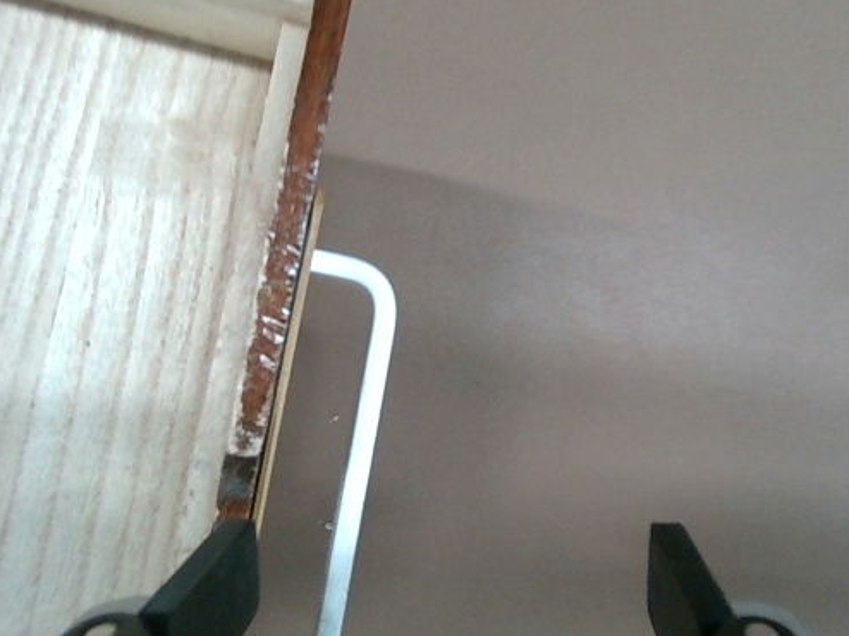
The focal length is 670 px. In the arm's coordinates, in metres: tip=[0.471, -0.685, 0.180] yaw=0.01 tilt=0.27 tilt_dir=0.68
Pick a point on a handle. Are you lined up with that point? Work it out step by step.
Handle: at (361, 454)
Going straight down, the gripper lands at: (401, 453)
Offset right in the image: about -0.021 m
Offset up in the image: about 0.000 m
Image right, in the arm's axes = (cos(yaw), sin(yaw)) = (cos(0.01), sin(0.01)) = (1.000, 0.010)
Image up, in the arm's axes = (-sin(yaw), cos(yaw)) = (-0.010, 1.000)
Move = offset right * image right + offset up * image up = -0.021 * (1.000, 0.010) + 0.000 * (-0.010, 1.000) = (-0.021, 0.000) m
New position = tip + move = (0.471, -0.685) + (-0.021, 0.000) = (0.450, -0.685) m
Length of the move = sqrt((-0.021)^2 + 0.000^2) = 0.021 m
Lined up (within 0.02 m)? 0.021 >= 0.02, so no
